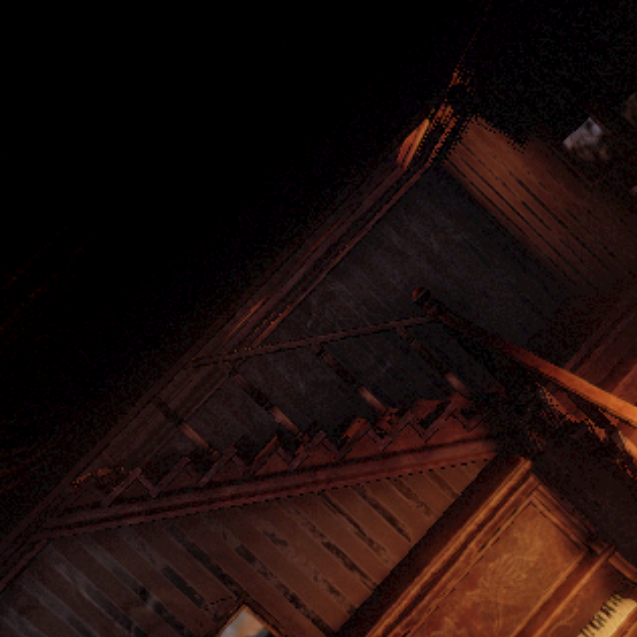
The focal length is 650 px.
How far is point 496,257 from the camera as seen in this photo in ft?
20.1

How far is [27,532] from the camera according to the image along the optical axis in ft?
14.2

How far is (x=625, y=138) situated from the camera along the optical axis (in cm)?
379

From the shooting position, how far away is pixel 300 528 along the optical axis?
4564 millimetres

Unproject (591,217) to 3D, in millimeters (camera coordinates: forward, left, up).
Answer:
(4711, -2028, 737)

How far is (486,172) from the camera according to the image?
5463 millimetres

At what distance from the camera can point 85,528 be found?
4464 mm

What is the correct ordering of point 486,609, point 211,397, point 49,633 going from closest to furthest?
point 486,609 < point 49,633 < point 211,397

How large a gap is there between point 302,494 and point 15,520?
1.82 metres

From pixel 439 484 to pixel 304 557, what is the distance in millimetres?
1111

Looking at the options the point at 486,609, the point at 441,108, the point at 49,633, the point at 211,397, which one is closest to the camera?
the point at 486,609

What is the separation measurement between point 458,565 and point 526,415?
3.92 ft

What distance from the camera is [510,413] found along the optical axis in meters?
4.58

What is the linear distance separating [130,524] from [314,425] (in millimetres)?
1635

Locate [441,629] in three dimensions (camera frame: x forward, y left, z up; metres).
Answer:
(3.96, -0.80, -2.00)

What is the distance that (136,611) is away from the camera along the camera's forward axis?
4.48 metres

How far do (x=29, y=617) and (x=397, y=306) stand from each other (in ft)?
12.6

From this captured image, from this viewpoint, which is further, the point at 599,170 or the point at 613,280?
the point at 613,280

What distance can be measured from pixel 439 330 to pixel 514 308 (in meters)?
0.76

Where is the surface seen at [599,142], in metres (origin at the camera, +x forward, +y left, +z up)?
(3.95, -1.74, 1.07)

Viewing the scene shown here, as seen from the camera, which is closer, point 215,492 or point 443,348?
point 215,492

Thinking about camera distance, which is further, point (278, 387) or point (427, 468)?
point (278, 387)

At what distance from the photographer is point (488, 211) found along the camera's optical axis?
600cm
